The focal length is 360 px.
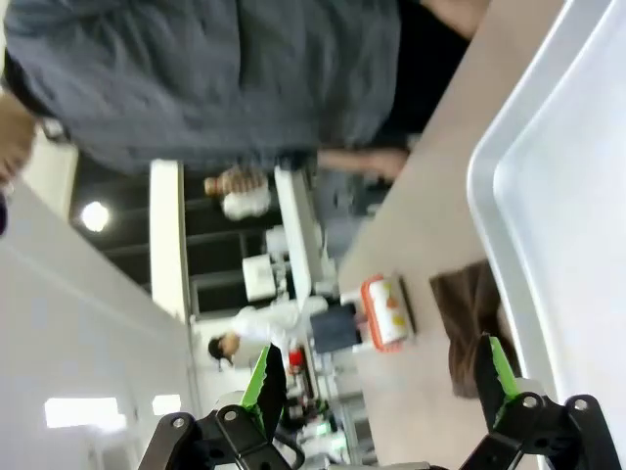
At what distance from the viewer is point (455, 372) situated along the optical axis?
1.363 ft

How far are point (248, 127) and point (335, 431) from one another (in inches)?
85.00

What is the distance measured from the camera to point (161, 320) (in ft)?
14.287

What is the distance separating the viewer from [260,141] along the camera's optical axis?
1.723ft

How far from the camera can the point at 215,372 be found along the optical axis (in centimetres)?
482.4

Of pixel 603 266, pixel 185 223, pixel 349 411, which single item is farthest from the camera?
pixel 185 223

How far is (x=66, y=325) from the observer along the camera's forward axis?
83.34 inches

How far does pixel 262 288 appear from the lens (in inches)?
193.57

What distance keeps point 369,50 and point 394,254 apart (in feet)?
1.100

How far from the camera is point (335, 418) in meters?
2.193

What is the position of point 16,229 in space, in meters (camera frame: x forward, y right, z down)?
(1.675, -1.792, -0.100)

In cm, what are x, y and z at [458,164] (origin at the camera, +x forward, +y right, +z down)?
(37.6, 17.2, -9.3)

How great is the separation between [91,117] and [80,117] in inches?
0.82

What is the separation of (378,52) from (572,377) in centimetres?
44.0

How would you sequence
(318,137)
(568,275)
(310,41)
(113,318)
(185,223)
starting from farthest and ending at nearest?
(185,223)
(113,318)
(318,137)
(310,41)
(568,275)

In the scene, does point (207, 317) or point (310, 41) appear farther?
point (207, 317)

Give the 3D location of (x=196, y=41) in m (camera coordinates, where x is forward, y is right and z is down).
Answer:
(0.372, -0.136, -0.249)

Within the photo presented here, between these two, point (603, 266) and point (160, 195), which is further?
point (160, 195)

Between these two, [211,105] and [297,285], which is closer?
[211,105]

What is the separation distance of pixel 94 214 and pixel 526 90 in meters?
4.984

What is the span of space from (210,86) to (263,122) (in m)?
0.097

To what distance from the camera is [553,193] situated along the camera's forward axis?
24.3 centimetres

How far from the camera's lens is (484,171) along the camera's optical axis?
0.315 metres
